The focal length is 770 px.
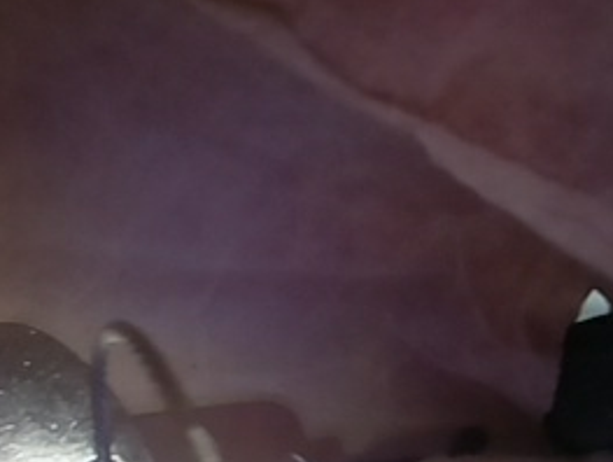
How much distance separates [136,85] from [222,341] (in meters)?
0.031

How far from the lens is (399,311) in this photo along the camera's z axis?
9.5cm

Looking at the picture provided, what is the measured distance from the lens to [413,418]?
0.310 feet

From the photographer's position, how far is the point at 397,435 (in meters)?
0.093

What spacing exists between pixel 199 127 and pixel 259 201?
0.037ft

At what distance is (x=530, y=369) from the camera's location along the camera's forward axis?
0.097 meters

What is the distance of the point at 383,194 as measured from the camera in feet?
0.292

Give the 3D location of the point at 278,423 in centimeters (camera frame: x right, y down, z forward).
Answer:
(-0.3, 2.2, 8.8)

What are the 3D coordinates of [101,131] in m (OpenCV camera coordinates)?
(-0.021, -0.010, 0.078)

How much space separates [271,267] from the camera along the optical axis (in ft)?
0.295

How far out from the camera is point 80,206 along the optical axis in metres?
0.083

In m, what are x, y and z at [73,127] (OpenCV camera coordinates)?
(-0.023, -0.011, 0.078)

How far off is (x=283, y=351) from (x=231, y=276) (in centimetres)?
1.1

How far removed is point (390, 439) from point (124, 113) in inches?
1.93

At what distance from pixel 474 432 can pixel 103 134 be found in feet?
0.188

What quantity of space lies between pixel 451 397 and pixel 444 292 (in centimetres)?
1.3

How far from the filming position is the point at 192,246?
0.286 feet

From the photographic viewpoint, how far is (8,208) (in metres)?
0.081
